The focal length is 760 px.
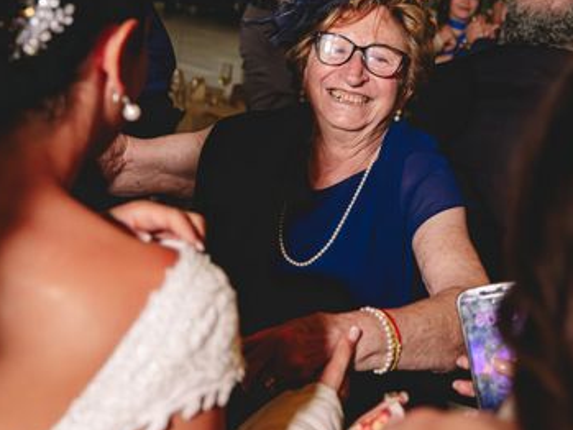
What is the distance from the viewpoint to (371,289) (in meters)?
1.79

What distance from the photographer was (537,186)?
0.57 metres

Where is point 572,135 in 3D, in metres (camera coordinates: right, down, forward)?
(0.21, -0.06, 0.54)

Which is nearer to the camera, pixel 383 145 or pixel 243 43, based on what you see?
pixel 383 145

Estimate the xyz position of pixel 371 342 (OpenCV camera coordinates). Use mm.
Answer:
(160, 236, 1438)

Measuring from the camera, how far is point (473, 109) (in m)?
2.58

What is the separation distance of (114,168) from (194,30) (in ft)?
26.5

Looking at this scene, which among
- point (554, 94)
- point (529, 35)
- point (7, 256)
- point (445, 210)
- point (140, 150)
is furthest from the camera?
point (529, 35)

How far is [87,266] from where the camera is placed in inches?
32.3

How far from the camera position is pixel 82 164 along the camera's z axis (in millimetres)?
931

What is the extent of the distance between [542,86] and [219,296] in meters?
1.97

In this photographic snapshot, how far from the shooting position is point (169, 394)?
840 mm

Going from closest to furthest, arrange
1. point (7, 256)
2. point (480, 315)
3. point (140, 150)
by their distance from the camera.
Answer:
point (7, 256)
point (480, 315)
point (140, 150)

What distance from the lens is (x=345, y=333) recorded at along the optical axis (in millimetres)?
1392

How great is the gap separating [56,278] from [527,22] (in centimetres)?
226

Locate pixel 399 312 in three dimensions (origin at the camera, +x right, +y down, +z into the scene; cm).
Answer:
(22, 19, 150)

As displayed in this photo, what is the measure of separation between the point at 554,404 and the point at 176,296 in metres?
0.41

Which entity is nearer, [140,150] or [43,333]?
[43,333]

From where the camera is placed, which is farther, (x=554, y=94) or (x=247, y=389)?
(x=247, y=389)

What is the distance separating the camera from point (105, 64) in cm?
88

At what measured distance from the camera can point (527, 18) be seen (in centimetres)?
263

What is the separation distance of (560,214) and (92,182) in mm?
1638

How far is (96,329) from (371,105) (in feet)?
3.95
